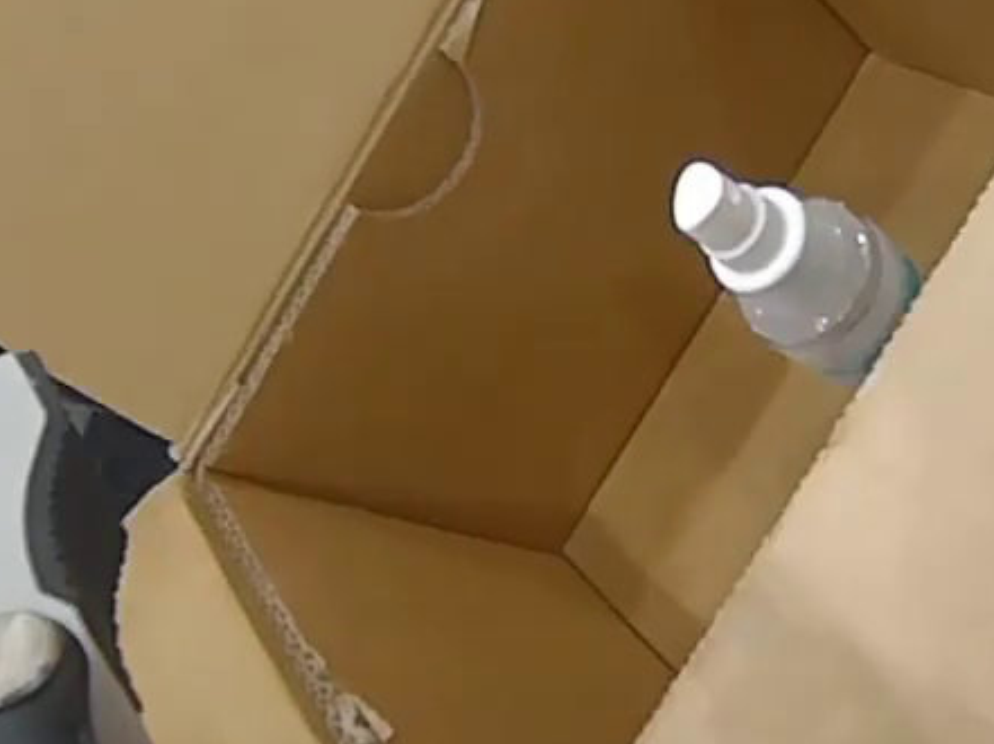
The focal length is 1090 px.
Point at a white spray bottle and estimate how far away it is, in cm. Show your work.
Pixel: (787, 271)
Opposite edges: (747, 325), (818, 197)
Size in the image = sqrt((818 - 747)^2 + (325 - 197)^2) = 146 px
Physical size ≈ 3.3 cm
Depth = focal length * physical size / size in the image = 1090 * 3.3 / 146 = 24.6 cm
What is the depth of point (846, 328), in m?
0.25
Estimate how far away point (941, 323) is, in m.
0.16
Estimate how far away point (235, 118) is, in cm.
27.3
